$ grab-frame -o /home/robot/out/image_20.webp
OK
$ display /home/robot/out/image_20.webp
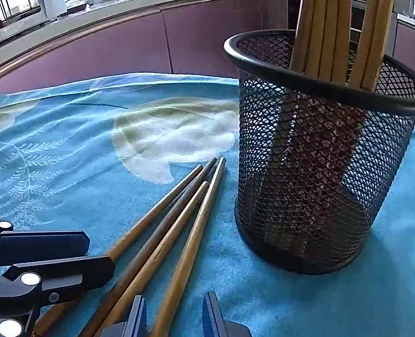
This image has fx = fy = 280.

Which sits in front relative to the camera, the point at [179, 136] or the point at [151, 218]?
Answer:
The point at [151, 218]
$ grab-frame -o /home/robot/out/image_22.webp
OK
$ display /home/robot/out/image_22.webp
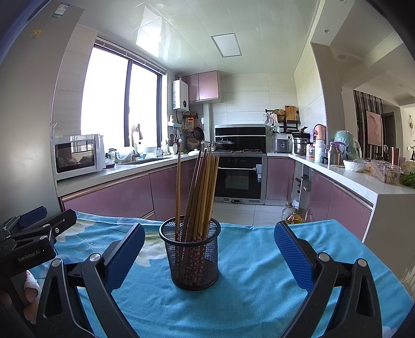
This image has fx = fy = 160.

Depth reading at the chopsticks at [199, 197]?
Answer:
Approx. 26.3 centimetres
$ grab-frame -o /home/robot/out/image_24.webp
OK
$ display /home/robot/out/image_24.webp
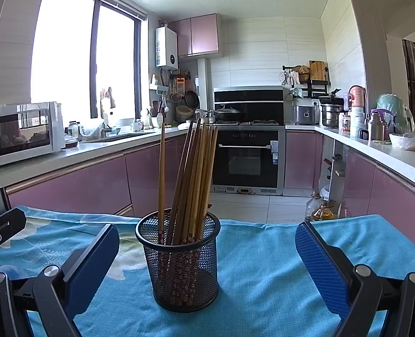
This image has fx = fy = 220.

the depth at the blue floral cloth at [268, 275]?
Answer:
Approx. 25.9 centimetres
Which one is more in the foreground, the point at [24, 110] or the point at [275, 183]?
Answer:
The point at [24, 110]
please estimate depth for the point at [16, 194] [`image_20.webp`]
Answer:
Approx. 19.2 centimetres
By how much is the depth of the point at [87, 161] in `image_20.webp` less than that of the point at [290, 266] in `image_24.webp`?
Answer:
5.3 centimetres
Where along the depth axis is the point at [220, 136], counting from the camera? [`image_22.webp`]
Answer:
Approx. 276.1 centimetres
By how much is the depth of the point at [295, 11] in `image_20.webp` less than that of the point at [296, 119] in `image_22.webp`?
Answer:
46.0 centimetres
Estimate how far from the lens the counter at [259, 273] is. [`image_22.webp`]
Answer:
Approx. 23.2 centimetres
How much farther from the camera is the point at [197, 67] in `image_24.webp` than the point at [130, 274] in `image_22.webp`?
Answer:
258.3 centimetres
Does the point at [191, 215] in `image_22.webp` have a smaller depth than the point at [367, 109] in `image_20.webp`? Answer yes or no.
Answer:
No
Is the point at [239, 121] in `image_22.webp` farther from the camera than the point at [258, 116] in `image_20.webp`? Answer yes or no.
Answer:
Yes
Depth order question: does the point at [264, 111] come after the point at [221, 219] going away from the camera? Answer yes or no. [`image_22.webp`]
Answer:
Yes
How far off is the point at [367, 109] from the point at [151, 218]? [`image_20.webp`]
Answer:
Approx. 12.9 centimetres
